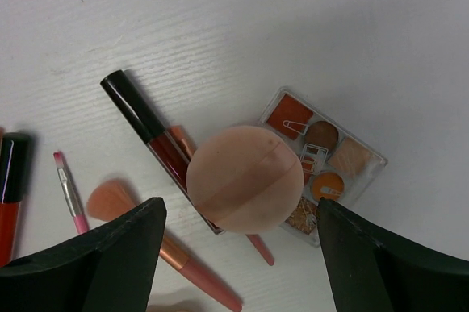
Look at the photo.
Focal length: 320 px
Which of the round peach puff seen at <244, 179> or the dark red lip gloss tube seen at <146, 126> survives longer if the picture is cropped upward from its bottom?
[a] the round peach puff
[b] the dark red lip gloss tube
b
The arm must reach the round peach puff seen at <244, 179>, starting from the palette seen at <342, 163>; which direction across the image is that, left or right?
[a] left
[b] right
a
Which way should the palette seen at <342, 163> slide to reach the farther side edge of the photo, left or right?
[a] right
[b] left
b
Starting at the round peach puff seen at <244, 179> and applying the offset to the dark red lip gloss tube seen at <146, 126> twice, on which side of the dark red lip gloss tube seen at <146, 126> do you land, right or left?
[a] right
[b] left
b
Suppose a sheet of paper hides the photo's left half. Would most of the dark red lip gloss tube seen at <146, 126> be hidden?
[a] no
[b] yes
b
